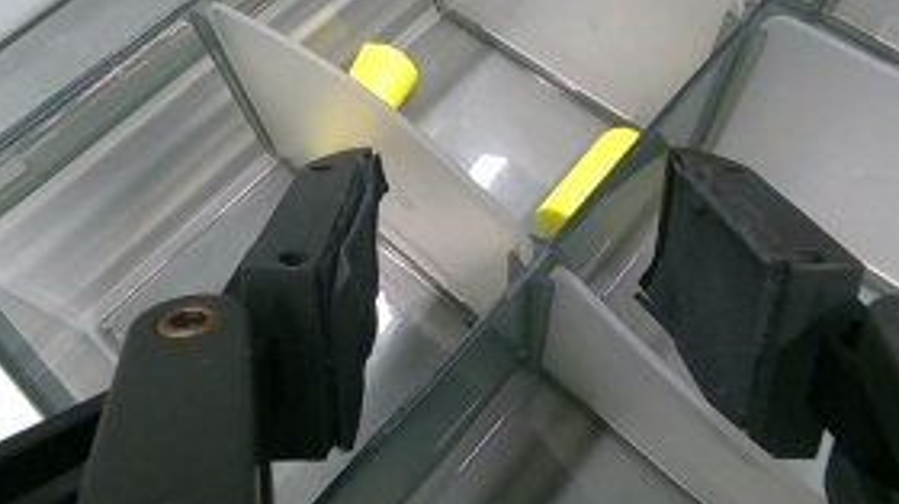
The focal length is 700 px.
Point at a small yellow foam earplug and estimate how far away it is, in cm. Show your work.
Position in the image: (383, 69)
Endpoints: (359, 51), (408, 88)
Size in pixels = √((408 - 359)² + (88 - 51)²) = 61 px
Physical size ≈ 1.2 cm
Distance = focal length · physical size / size in pixels = 700 · 1.2 / 61 = 13.8 cm
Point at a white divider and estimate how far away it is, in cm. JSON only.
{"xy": [322, 117], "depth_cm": 10.0}
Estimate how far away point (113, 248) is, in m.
0.125
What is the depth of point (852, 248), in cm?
11.9
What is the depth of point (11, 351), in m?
0.075
